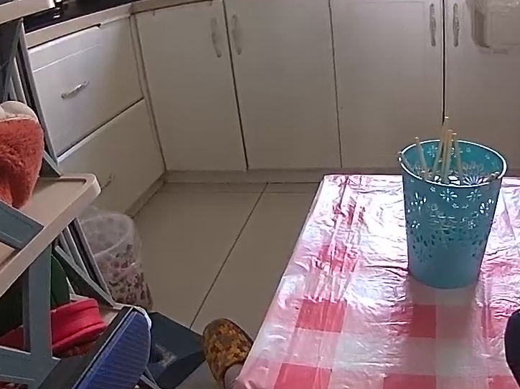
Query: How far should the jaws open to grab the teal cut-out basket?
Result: I'd say 4.3 in.
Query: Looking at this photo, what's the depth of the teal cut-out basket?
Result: 19.0 in from the camera.
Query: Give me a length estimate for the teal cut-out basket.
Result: I'd put the teal cut-out basket at 6.5 in.
